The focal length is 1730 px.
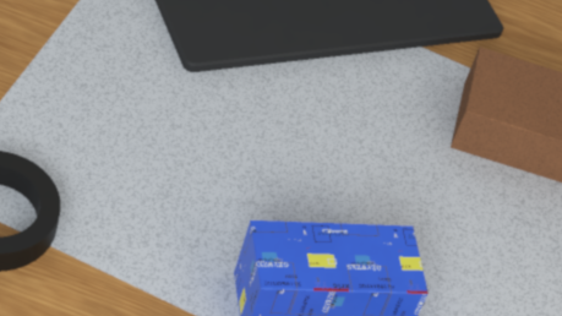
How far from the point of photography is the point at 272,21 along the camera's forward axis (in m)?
1.620

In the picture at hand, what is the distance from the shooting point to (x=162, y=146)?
1503mm

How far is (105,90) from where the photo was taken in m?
1.533

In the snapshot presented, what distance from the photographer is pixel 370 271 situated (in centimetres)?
136.6

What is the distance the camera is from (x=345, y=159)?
1539 millimetres

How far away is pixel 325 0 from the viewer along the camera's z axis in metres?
1.655

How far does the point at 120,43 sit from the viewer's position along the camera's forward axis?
157.6 centimetres

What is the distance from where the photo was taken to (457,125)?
5.168 ft

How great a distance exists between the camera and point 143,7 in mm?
1613
